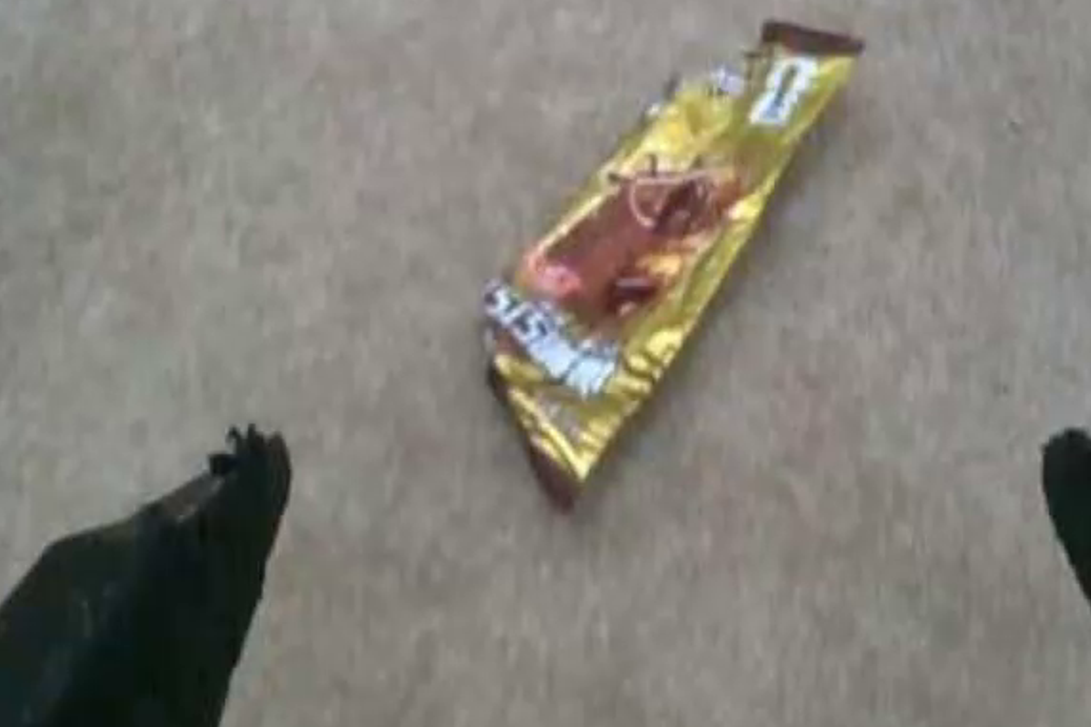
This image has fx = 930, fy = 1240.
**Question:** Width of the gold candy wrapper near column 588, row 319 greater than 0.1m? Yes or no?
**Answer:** no

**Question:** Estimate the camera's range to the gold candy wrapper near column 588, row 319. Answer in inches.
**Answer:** 13.5in

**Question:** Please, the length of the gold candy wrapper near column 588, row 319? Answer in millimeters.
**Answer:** 195mm

